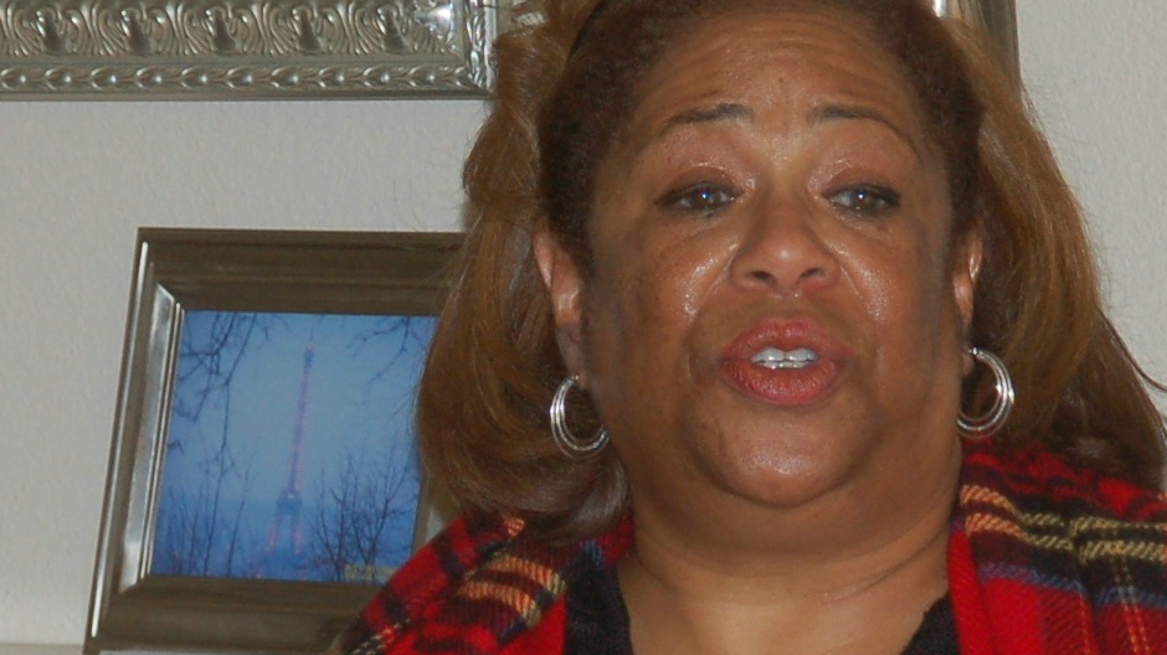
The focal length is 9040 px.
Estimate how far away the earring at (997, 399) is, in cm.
355.0
